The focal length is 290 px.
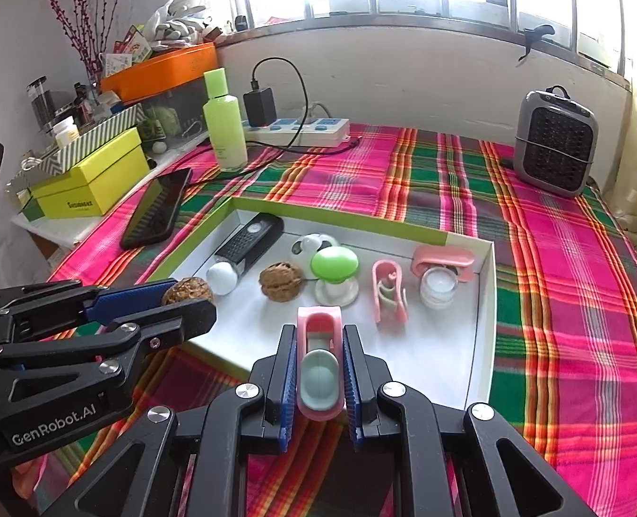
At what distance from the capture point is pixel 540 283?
0.197m

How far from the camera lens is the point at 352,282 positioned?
219mm

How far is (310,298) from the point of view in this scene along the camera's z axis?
21.7 centimetres

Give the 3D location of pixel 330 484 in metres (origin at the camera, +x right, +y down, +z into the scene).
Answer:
(0.007, 0.122, 0.123)

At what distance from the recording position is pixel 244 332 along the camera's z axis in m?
0.200

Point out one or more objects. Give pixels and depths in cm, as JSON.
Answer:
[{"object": "pink clip", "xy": [320, 364], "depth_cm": 10.0}]

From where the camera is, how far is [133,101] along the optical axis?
1.515 feet

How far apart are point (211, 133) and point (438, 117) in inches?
16.97

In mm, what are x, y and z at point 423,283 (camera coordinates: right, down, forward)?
(74, 17, 196)

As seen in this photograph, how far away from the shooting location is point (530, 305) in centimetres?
18.6

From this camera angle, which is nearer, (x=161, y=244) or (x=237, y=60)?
(x=161, y=244)

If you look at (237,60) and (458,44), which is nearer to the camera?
(458,44)

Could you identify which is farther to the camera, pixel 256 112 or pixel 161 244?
pixel 256 112

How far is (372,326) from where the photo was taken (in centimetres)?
19.4

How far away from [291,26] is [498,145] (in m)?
0.475

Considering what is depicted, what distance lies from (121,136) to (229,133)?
21.9 cm

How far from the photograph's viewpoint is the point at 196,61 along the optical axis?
46.5cm

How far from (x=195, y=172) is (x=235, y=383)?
35.8cm
